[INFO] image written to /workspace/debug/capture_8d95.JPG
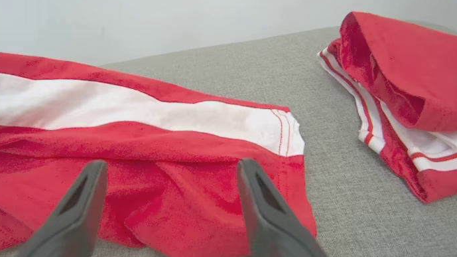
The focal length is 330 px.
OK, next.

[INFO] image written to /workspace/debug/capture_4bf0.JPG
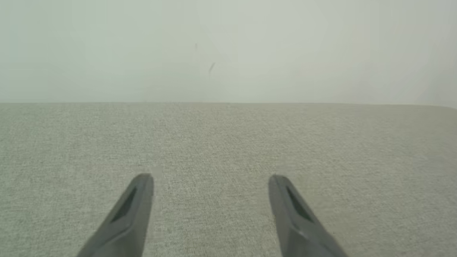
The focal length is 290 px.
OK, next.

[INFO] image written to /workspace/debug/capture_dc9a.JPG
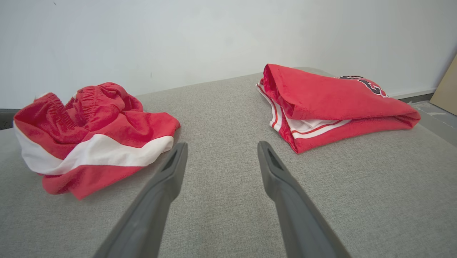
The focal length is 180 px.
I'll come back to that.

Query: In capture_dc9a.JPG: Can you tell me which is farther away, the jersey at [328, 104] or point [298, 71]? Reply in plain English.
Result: Between the jersey at [328, 104] and point [298, 71], the more distant from the lens is point [298, 71].
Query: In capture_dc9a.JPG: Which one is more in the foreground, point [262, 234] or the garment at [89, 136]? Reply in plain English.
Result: Of point [262, 234] and the garment at [89, 136], the camera is closer to point [262, 234].
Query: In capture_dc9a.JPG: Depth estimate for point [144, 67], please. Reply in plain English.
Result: From the lens, point [144, 67] is about 577 mm away.
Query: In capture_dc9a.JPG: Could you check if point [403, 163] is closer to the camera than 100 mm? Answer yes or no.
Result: No
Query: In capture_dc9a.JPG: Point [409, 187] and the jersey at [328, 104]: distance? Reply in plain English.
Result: Measured point to point, point [409, 187] and the jersey at [328, 104] are 127 mm apart.
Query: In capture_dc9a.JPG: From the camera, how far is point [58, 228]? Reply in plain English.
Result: In camera coordinates, point [58, 228] has a depth of 179 mm.
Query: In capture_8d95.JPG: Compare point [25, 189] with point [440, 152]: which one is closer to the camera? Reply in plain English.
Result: In the depth comparison of point [25, 189] and point [440, 152], the closer one is point [25, 189].
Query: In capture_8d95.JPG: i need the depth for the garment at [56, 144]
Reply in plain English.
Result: Looking through the camera, the garment at [56, 144] is about 185 mm away.
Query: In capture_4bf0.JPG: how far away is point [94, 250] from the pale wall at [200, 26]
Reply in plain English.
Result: The distance from the pale wall at [200, 26] to point [94, 250] is 484 mm.
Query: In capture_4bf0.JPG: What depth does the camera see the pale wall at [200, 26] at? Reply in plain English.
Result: The pale wall at [200, 26] appears at a camera distance of 508 mm.
